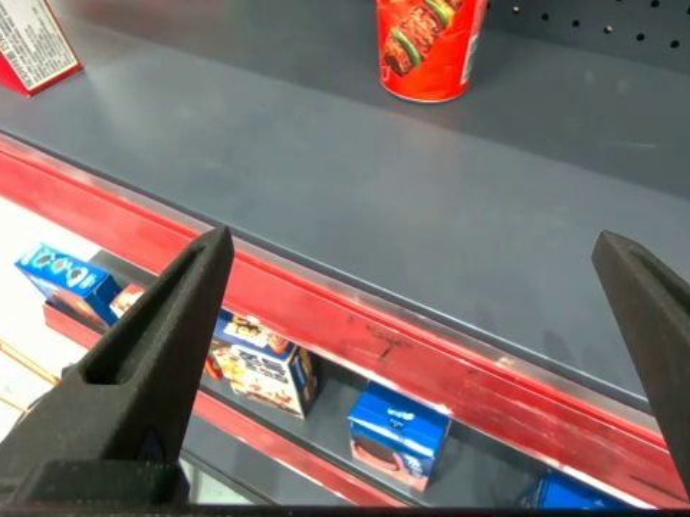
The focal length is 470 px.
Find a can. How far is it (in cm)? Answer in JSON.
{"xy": [429, 28], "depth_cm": 28.9}
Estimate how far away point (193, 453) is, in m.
0.824
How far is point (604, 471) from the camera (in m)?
0.211
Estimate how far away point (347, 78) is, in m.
0.349
